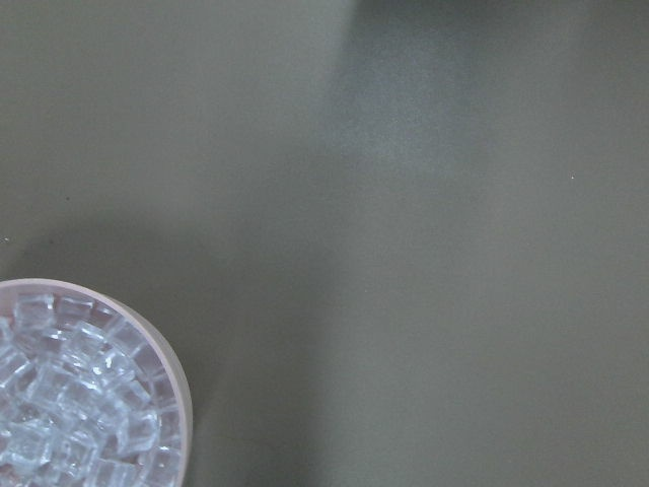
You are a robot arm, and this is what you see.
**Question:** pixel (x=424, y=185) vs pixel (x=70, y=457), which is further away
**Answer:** pixel (x=424, y=185)

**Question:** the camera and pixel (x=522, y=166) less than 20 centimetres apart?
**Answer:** no

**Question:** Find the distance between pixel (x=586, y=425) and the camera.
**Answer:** 37 centimetres

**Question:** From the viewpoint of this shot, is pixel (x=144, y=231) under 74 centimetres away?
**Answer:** yes

